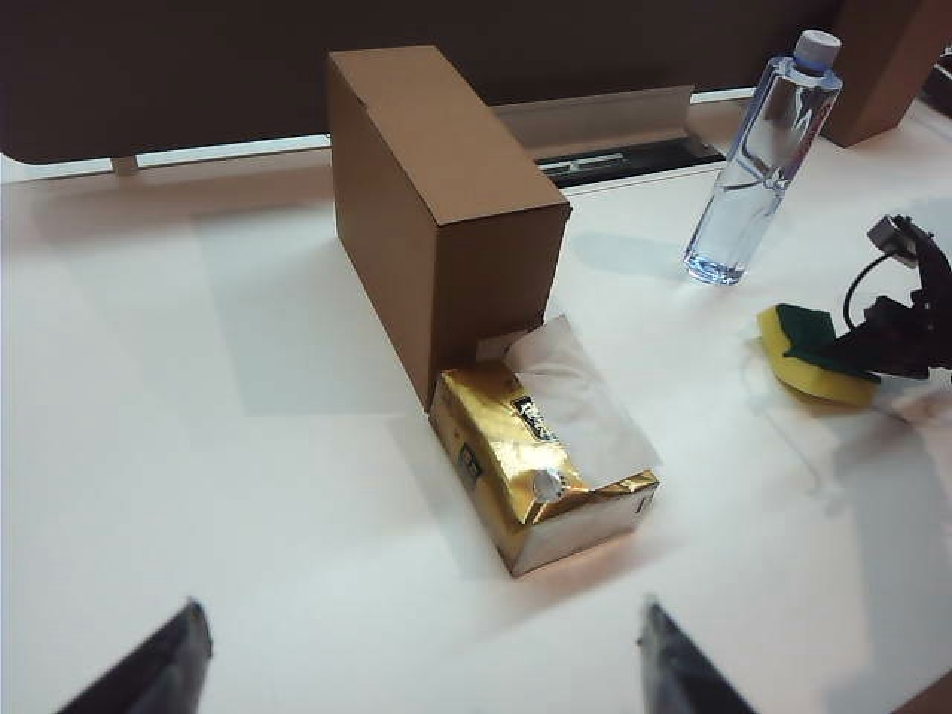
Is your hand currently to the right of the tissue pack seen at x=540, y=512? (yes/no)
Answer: No.
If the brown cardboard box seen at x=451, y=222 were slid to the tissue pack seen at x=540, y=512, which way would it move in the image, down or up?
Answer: Down.
